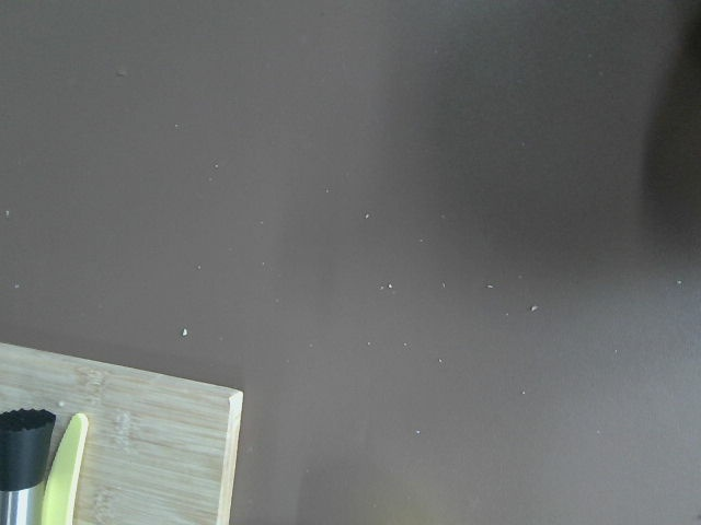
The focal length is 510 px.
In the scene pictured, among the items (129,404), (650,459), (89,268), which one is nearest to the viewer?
(650,459)

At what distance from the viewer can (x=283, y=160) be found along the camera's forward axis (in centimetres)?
28.6

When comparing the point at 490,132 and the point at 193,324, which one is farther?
the point at 193,324

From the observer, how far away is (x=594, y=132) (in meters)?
0.254

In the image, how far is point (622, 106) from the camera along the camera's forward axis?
9.90 inches

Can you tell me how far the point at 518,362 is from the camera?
0.858 ft

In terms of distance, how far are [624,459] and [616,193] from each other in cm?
13.3

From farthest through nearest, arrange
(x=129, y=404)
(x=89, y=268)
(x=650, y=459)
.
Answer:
(x=89, y=268) > (x=129, y=404) > (x=650, y=459)

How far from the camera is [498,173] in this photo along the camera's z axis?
26.3 cm

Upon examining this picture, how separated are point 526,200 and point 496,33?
0.291ft

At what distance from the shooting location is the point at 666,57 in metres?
0.247

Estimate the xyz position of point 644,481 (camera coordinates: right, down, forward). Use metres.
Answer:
(0.145, 0.110, 0.250)

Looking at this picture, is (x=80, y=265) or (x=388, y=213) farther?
(x=80, y=265)

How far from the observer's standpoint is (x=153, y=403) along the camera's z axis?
28.4 cm

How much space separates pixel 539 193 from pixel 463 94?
0.065m

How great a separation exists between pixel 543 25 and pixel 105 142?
0.846 ft

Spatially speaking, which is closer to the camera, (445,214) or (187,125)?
(445,214)

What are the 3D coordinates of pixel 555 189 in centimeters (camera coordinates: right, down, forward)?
(10.4, -3.6, 25.8)

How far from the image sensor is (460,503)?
26.8 cm

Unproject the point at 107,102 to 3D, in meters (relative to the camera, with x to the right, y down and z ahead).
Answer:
(-0.149, -0.097, 0.308)

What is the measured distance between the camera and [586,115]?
0.255 meters

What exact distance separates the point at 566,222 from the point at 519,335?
62 millimetres
